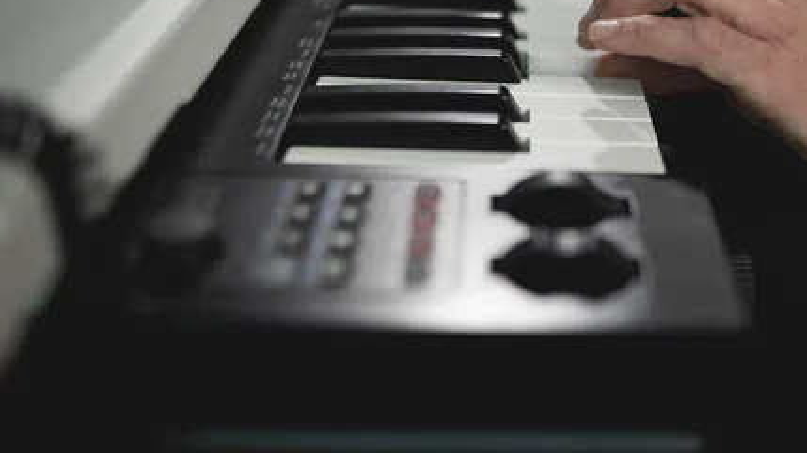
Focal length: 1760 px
Q1. Figure out the length of the black key at (x=405, y=130).
A1. Lengthwise, the black key at (x=405, y=130) comes in at around 9.5 centimeters.

Q2. Figure out the length of the control panel at (x=437, y=250).
A2. Lengthwise, the control panel at (x=437, y=250) comes in at around 20.4 centimeters.

Q3. Figure out the length of the piano key at (x=490, y=158).
A3. Lengthwise, the piano key at (x=490, y=158) comes in at around 14.9 centimeters.

